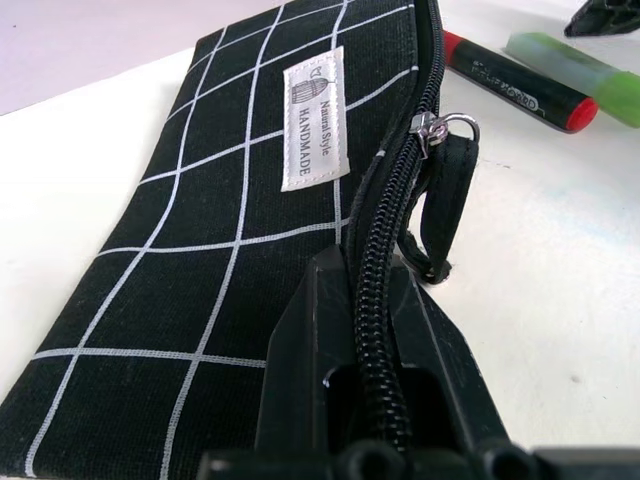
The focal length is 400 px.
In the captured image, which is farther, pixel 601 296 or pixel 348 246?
pixel 601 296

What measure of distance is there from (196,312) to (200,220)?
0.128ft

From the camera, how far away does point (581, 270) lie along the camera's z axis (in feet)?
0.50

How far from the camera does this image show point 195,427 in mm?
94

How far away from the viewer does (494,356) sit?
126 millimetres

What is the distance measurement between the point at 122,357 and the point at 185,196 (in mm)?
66

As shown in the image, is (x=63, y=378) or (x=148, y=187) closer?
(x=63, y=378)

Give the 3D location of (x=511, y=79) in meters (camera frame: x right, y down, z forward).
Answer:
(0.113, -0.096, 0.231)

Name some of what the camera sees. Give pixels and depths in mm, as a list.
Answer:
- white label [312, 117]: 141 mm

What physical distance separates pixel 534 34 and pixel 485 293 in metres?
0.22

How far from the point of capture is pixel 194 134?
0.18 m

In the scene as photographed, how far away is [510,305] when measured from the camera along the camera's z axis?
5.48 inches

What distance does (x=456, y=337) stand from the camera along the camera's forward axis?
6.7 cm

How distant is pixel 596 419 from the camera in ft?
0.37

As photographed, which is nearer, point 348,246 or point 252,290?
point 348,246

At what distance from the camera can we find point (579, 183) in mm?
188

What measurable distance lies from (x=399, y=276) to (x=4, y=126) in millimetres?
243

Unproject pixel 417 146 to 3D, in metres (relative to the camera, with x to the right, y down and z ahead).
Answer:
(0.022, -0.022, 0.091)
